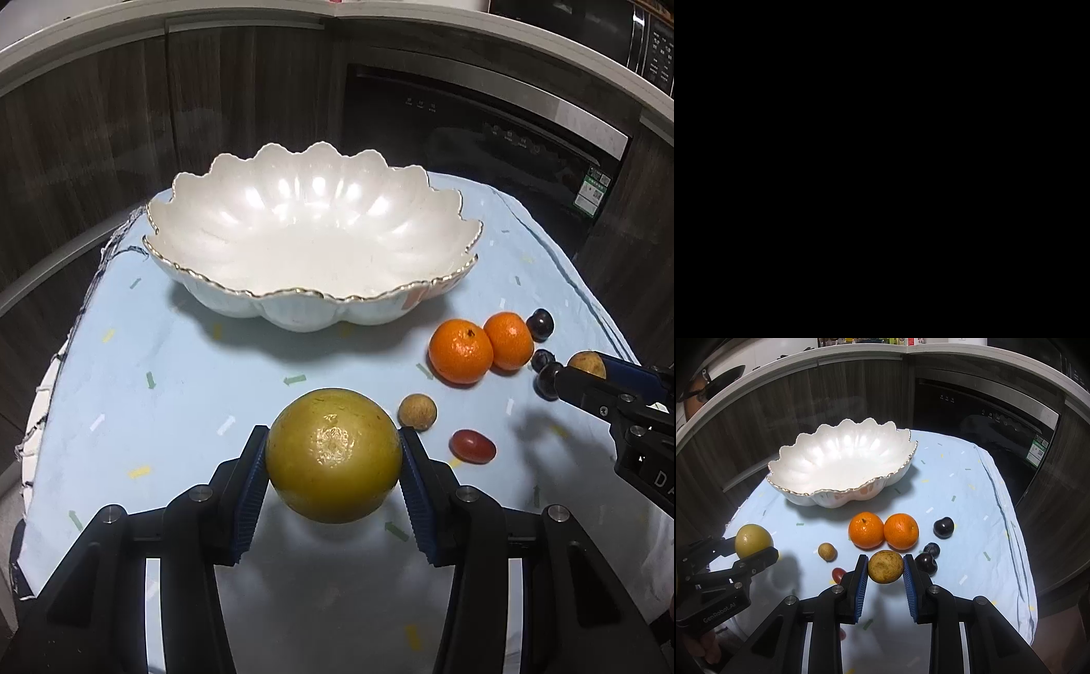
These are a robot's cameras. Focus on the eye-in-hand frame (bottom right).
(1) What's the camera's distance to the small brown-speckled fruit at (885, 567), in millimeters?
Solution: Its depth is about 102 mm.
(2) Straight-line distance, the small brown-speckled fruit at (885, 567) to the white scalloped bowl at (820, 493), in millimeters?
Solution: I get 119 mm.
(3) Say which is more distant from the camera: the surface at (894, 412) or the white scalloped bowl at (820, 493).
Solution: The surface at (894, 412) is further.
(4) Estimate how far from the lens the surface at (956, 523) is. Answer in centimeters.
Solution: Estimated at 21.9 cm.
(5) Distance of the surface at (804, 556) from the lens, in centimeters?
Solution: 19.4 cm.
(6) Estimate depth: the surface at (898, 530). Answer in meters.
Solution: 0.179 m or so.
